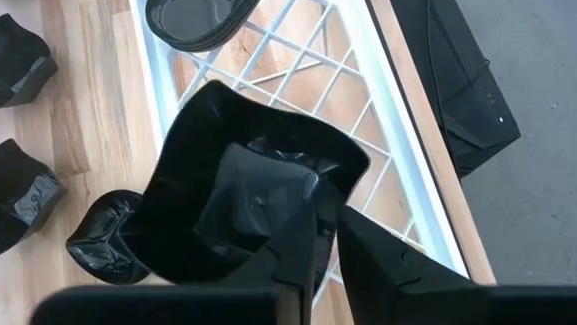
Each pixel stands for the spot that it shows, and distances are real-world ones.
Question: Now find how far the point at column 92, row 111 is from the point at column 2, row 308.
Answer: The distance is about 22.1 cm.

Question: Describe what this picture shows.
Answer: Black gripper fingers are seen from above near a large black dish and a white grid rack on a wood-look table, with smaller black dishes to the left and a dark box beyond the table on the right.

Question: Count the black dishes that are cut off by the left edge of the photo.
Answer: There are two black dishes cut off by the left edge.

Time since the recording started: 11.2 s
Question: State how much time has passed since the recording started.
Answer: 11.2 s

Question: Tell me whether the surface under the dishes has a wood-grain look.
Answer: Yes, it does.

Question: Given the point at column 155, row 84 and the glossy black mini plate seen at column 245, row 190, return the one farther from the camera.
Answer: Farther: the point at column 155, row 84

Question: Distance between the point at column 261, row 142 and the glossy black mini plate seen at column 245, row 190 please
Answer: About 2.3 cm apart.

Question: Does the camera see the point at column 439, row 79 at a greater distance than the point at column 92, row 111? Return a boolean.
Answer: true

